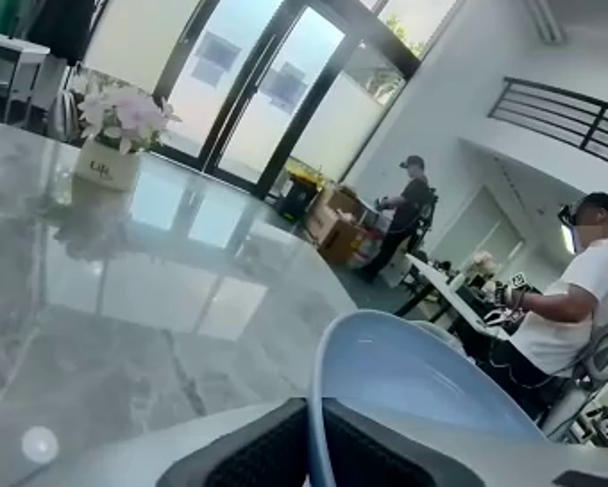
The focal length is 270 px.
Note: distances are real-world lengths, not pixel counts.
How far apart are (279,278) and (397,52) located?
3862mm

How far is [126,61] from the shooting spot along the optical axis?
2.263 m

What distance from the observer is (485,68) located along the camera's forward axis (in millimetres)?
3247

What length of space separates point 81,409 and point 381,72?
161.75 inches

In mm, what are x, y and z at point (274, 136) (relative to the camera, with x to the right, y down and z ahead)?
(-359, -1310, 3219)

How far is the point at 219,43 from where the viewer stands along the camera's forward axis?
8.214 ft

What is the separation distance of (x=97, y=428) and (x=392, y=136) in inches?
152.31

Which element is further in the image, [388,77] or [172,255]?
[388,77]

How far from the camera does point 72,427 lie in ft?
0.477

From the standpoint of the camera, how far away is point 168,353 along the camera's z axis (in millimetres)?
262

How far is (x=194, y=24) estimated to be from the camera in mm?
2301

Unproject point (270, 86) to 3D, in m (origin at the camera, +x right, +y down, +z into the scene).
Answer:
(-0.378, -1.813, 2.912)

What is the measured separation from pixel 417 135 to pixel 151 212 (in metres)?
3.836

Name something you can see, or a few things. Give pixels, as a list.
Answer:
- blue plate [417, 375]

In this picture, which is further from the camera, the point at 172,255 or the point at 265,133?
the point at 265,133

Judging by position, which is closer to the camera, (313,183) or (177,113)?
(177,113)

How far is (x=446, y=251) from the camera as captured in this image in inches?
198.05

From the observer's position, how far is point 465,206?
454.2 cm
